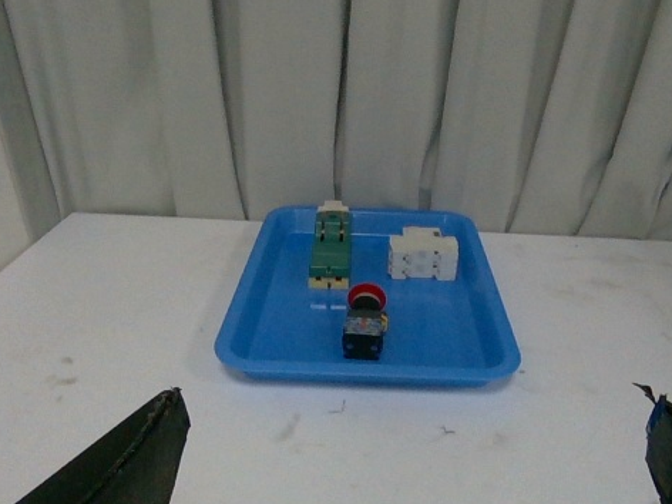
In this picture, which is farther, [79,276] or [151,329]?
[79,276]

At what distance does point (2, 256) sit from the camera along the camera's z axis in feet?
2.139

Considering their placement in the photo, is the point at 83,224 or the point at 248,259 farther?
the point at 83,224

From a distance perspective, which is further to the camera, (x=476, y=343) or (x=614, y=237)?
(x=614, y=237)

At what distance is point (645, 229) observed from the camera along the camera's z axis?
0.715 metres

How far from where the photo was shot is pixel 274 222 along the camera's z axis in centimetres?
68.7

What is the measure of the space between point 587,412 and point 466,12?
409 millimetres

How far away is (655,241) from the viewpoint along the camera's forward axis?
0.729m

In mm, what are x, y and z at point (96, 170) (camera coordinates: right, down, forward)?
(-303, -103, 733)

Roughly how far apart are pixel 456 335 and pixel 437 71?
290 mm

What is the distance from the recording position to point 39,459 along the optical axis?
41.3 centimetres

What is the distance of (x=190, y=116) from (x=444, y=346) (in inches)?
15.57

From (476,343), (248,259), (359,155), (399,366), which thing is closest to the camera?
(399,366)

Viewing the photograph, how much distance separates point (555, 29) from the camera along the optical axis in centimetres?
60.2

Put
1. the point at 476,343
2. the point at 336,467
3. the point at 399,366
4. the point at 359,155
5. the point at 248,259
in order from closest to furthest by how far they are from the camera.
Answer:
the point at 336,467, the point at 399,366, the point at 476,343, the point at 248,259, the point at 359,155

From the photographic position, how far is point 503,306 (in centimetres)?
53.4

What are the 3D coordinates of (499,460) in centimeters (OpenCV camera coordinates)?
(12.1, 15.4, 40.9)

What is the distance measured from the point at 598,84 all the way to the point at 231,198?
1.489 ft

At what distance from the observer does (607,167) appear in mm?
668

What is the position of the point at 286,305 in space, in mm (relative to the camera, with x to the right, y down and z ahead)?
(-50, 55, 585)

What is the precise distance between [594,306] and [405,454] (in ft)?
0.987

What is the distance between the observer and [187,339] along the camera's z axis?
53.8 centimetres

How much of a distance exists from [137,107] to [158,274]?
0.656 ft
